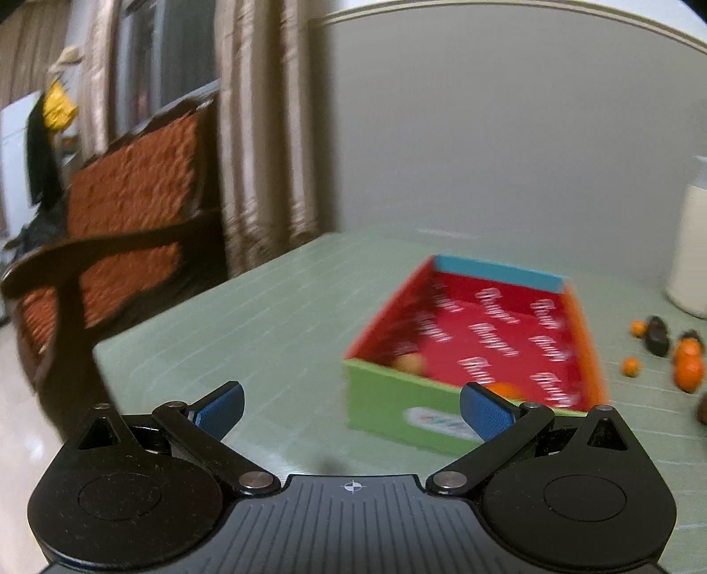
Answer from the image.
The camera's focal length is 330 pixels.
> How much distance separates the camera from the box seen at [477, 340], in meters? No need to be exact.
0.31 meters
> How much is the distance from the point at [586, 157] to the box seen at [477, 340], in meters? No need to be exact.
0.45 meters
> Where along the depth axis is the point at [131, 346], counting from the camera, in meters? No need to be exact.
0.31 meters
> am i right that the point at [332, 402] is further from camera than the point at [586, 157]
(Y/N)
N
